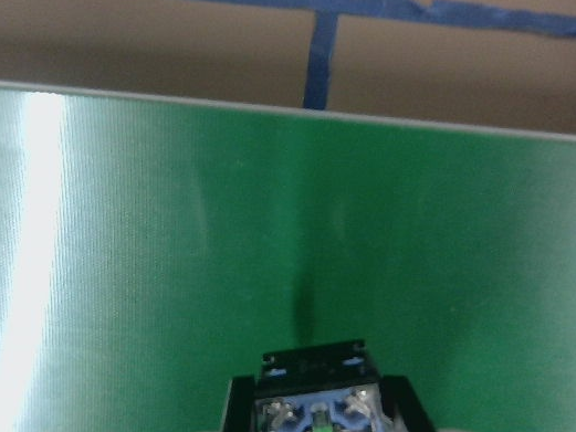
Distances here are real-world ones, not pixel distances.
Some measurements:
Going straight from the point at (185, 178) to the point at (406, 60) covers 0.113 m.
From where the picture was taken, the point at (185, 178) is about 0.163 m away.
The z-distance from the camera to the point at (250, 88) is 0.222 m.
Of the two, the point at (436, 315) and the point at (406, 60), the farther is the point at (406, 60).
